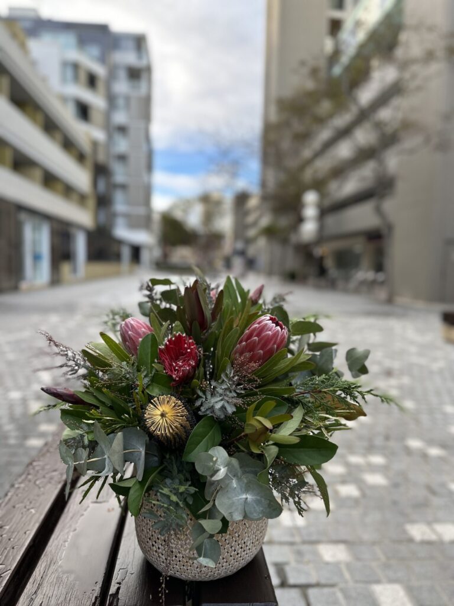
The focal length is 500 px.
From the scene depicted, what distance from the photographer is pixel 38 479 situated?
1629mm

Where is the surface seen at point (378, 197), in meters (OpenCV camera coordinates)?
(5.37, -3.73, 17.70)

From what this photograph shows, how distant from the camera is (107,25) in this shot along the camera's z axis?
49938 mm

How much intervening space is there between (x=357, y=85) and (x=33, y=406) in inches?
667

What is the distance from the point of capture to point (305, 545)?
8.31ft

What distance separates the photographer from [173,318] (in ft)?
3.82

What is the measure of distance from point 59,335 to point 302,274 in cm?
2979

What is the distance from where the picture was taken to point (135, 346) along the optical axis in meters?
1.05

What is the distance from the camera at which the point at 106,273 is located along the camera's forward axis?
42188 millimetres

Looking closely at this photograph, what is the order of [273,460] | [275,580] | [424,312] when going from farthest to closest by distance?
1. [424,312]
2. [275,580]
3. [273,460]

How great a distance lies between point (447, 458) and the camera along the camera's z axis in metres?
3.76

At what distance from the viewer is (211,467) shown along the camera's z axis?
84 cm

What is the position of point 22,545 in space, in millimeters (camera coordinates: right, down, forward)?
(-485, 575, 1185)

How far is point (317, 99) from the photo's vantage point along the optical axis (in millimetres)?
20250

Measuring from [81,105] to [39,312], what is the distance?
126ft

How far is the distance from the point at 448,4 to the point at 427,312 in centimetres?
1083

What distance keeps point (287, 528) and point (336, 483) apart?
0.69 metres

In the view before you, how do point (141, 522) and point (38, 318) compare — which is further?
point (38, 318)

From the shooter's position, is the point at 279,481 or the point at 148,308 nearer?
the point at 279,481

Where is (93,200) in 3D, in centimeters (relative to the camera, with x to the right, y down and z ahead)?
(-1024, -785, 3812)

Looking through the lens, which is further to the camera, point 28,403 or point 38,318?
point 38,318

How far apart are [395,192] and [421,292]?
5.58m

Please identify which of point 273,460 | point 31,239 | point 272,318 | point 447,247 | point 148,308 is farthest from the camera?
point 31,239
